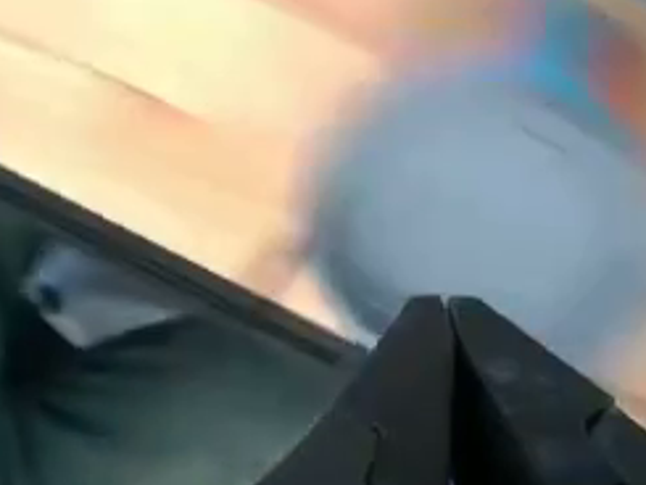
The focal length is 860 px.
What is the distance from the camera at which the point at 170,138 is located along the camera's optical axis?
0.942 ft

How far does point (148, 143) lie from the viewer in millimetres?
292

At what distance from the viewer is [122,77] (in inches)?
11.10

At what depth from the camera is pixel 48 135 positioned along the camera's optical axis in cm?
30.5

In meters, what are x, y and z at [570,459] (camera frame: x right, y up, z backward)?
(0.019, -0.016, -0.065)

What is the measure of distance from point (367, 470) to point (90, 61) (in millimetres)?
246

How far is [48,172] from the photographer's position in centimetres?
31.4

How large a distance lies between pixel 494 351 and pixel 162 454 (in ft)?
2.387

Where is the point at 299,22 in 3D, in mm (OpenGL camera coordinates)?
(-7, 65, -249)

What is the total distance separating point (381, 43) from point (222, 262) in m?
0.103

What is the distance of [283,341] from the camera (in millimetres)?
313

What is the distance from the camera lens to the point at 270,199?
285 mm

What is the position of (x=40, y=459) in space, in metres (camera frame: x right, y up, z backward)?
(-0.248, -0.191, -0.785)

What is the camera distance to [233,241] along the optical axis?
299mm

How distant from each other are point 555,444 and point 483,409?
0.042 feet

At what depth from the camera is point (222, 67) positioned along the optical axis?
10.47 inches
